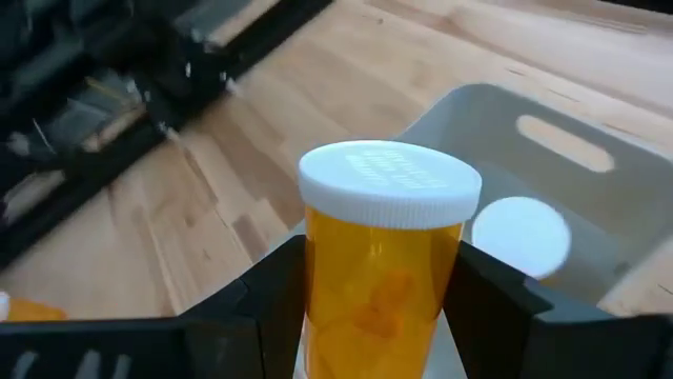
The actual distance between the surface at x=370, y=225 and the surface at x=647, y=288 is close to 21.7 cm.
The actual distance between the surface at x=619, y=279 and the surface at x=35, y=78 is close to 96.2 cm.
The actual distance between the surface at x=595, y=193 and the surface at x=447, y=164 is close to 16.1 cm.
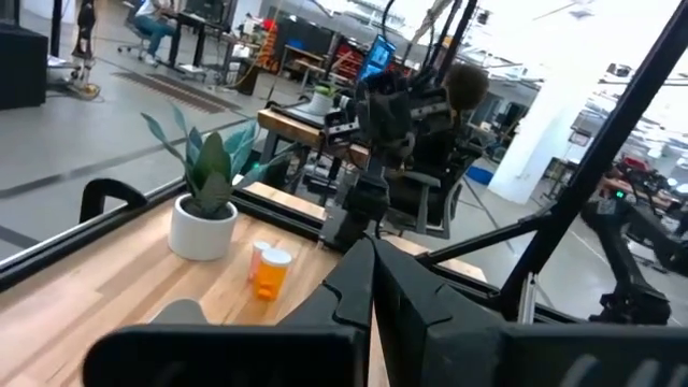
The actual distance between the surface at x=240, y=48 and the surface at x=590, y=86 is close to 466.6 cm.
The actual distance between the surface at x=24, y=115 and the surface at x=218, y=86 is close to 281.1 cm.
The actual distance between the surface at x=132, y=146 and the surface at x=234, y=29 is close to 259.7 cm.
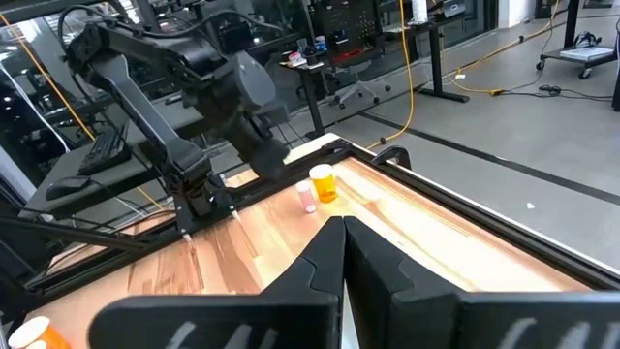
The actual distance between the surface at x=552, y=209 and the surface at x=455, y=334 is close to 202.2 cm.
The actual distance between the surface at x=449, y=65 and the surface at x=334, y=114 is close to 179.3 cm.
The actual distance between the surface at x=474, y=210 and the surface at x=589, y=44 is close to 401.9 cm.
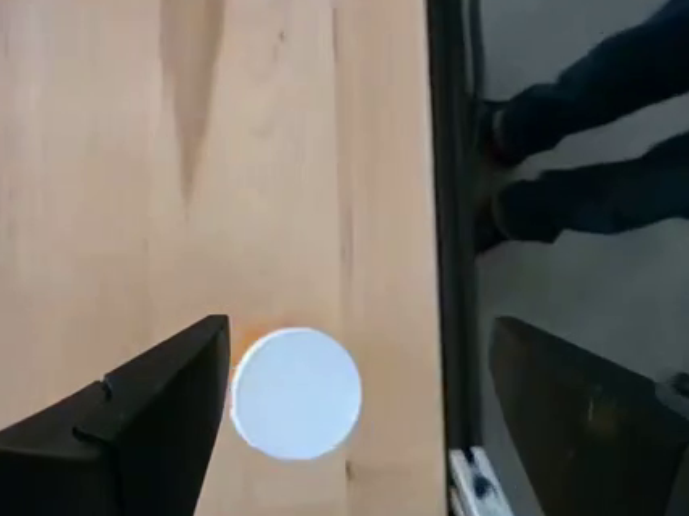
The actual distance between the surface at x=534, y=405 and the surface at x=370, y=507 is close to 20.8 cm.
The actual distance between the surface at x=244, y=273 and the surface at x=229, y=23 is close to 12.6 cm.
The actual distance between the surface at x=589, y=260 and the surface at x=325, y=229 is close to 104.6 cm.
